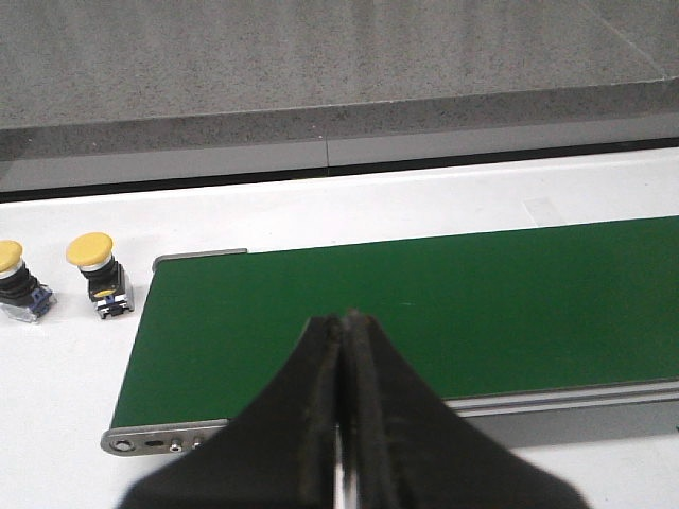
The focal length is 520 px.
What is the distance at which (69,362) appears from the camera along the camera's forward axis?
1.463 feet

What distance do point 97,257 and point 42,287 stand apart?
3.50 inches

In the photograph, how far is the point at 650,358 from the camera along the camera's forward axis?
339 millimetres

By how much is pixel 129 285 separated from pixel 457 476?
488 mm

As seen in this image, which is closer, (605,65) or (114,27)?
(605,65)

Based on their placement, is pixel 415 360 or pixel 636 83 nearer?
pixel 415 360

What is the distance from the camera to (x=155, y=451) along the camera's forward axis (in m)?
0.332

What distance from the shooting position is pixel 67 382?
431 mm

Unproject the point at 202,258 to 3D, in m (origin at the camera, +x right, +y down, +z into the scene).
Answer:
(-0.116, 0.023, 0.435)

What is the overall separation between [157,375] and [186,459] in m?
0.317

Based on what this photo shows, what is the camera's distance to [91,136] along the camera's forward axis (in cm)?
57.6

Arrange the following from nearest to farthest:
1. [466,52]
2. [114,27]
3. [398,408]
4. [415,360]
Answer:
[398,408] < [415,360] < [466,52] < [114,27]

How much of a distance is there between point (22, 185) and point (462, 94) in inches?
20.47

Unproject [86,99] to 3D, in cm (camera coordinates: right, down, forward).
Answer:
(-29.2, -15.1, 60.2)

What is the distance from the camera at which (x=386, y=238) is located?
1.786 feet

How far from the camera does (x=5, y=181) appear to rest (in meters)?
0.617

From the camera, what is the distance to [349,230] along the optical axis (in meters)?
0.556

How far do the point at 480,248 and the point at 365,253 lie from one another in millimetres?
94

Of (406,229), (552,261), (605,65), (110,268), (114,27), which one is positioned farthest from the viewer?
(114,27)

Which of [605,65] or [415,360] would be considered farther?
[605,65]

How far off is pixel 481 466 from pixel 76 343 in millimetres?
475

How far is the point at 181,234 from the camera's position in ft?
1.852

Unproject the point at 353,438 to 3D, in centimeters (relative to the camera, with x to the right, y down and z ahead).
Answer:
(0.2, 3.7, 9.4)
